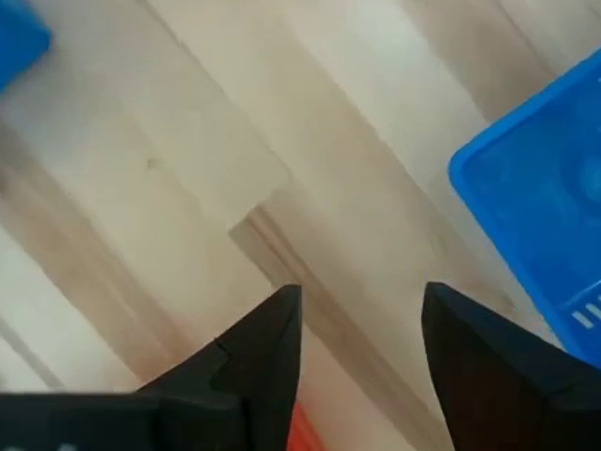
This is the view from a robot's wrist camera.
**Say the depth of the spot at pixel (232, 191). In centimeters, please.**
22.9 cm, roughly.

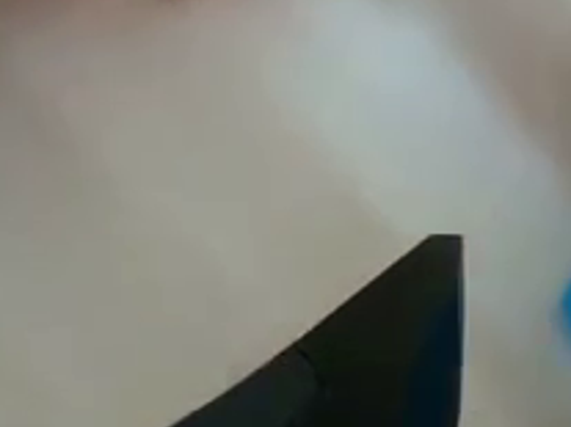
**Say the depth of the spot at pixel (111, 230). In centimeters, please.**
24.3 cm, roughly.

